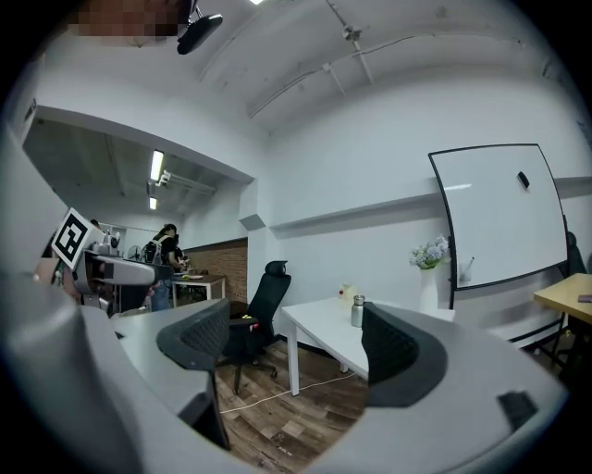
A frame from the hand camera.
Question: What depth would a depth sensor at the camera report for the spot at column 325, row 130? No need to be exact. Reply in plain English.
Answer: The depth of the spot at column 325, row 130 is 1.4 meters.

Question: If I drew a straight line from the spot at column 326, row 130 to the spot at column 307, row 237, how long would it be? No need to be exact. Reply in plain English.
Answer: The spot at column 326, row 130 and the spot at column 307, row 237 sit about 1.3 meters from each other.

Question: How far is the spot at column 316, row 362 to the spot at column 325, row 130? No need to be exact. Reply in plain English.
Answer: Straight-line distance, the spot at column 316, row 362 to the spot at column 325, row 130: 2.5 meters.

Question: How much distance lies between the spot at column 174, row 200 and the spot at column 314, row 225, point to point? No need to be exact. Reply in plain English.
Answer: The distance of the spot at column 174, row 200 from the spot at column 314, row 225 is about 5.5 meters.

Question: How far does the camera sit from the spot at column 326, row 187? No need to be exact. Reply in plain English.
Answer: The depth of the spot at column 326, row 187 is 1.3 meters.

Question: The spot at column 326, row 130 vs the spot at column 174, row 200: is the first one nearer the camera?
Answer: yes

Question: How far from the camera would you say the spot at column 316, row 362 is? No need to be exact. Reply in plain English.
Answer: The distance between the lens and the spot at column 316, row 362 is 1.1 meters.

Question: Say the depth of the spot at column 314, row 225. No need to be exact. Reply in plain English.
Answer: The distance from the camera to the spot at column 314, row 225 is 1.5 meters.

